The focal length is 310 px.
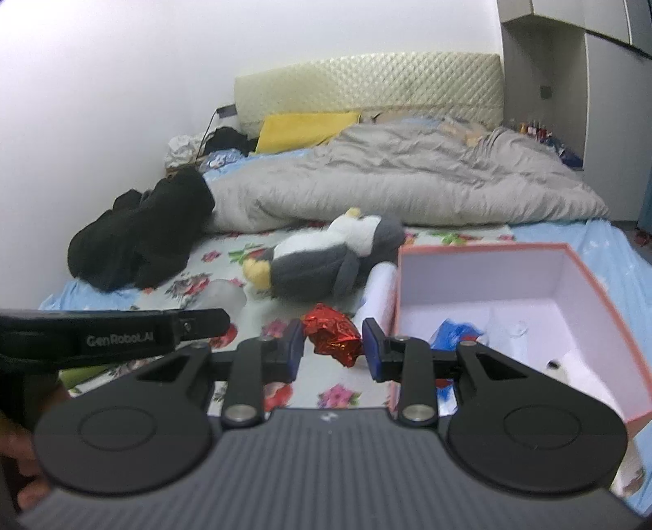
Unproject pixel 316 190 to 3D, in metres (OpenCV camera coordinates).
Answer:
(-0.025, -0.198, 0.793)

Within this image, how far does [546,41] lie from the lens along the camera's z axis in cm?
117.9

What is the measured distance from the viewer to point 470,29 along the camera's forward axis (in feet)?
4.473

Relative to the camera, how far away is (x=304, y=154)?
5.197 ft

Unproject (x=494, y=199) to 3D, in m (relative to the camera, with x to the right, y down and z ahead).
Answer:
(0.432, -0.166, 0.682)

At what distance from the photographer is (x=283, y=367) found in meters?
0.098

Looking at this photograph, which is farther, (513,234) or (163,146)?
(163,146)

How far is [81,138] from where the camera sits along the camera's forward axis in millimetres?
1113

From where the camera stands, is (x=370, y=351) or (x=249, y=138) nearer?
(x=370, y=351)

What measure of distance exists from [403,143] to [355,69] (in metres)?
1.041

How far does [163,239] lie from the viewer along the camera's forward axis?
71.5 cm

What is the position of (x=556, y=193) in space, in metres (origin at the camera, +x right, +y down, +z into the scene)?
(0.646, -0.195, 0.657)

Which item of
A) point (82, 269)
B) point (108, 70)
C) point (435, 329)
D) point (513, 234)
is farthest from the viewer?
point (108, 70)

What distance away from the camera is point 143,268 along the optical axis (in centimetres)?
67.7

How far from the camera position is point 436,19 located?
138.6 centimetres

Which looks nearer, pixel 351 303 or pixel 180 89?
pixel 351 303

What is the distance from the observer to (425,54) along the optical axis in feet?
4.901

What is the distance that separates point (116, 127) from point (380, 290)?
1.795m

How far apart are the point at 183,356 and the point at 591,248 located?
0.842 metres

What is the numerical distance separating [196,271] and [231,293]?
57.5 cm

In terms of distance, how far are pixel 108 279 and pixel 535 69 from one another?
2496mm

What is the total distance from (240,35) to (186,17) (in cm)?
54.9

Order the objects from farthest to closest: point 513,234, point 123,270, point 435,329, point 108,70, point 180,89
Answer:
1. point 180,89
2. point 108,70
3. point 123,270
4. point 513,234
5. point 435,329
